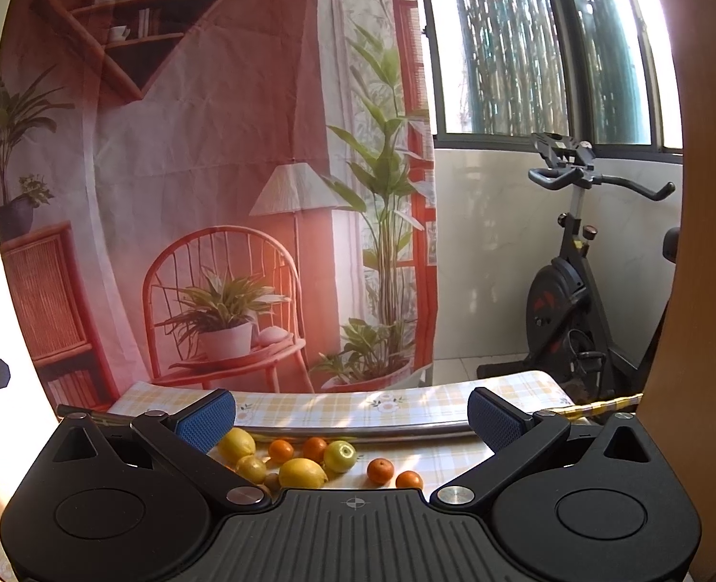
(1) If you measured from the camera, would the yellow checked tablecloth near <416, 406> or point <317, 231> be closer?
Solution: the yellow checked tablecloth near <416, 406>
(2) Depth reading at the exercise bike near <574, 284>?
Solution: 107.4 centimeters
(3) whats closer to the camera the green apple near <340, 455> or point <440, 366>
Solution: the green apple near <340, 455>
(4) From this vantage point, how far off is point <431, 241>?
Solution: 114.7 centimeters
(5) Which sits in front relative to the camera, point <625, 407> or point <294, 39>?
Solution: point <625, 407>
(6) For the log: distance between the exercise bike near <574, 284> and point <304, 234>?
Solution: 90.6 centimeters
